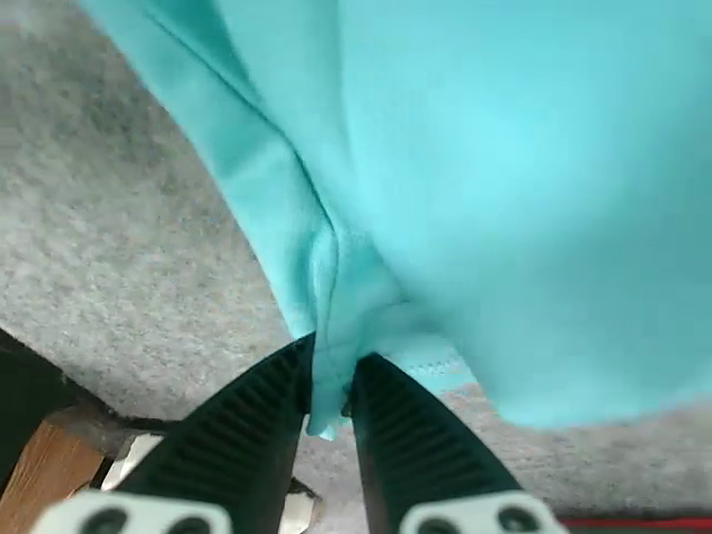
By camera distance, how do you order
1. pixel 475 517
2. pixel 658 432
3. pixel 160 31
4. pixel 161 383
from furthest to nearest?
pixel 161 383, pixel 658 432, pixel 160 31, pixel 475 517

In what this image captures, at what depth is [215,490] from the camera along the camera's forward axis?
0.082 m

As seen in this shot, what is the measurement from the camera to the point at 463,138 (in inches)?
4.69

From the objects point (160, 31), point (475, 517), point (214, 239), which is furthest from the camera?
point (214, 239)

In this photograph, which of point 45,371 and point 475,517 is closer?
point 475,517

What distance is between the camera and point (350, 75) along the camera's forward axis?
0.114m

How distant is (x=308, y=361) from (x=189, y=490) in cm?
4.7

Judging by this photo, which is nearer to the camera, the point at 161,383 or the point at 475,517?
the point at 475,517

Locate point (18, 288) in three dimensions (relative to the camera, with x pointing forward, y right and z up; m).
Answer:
(0.194, -0.135, -0.008)

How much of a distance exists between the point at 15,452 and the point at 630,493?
10.94 inches

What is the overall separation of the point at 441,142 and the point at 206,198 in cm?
7.5

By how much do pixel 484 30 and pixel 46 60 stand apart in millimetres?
111

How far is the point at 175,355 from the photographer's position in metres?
0.210

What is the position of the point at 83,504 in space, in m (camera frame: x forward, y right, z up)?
(0.070, -0.040, -0.033)

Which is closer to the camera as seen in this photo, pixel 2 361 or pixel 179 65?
pixel 179 65

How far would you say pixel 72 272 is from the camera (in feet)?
0.604

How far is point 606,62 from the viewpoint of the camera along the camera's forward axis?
10.8 cm

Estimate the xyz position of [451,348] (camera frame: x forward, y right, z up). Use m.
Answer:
(0.164, 0.027, -0.026)

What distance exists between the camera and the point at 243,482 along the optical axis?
84mm

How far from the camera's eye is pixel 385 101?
0.381 feet

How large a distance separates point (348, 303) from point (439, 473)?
0.068 metres

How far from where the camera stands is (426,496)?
0.082 metres

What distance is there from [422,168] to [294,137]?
3.3cm
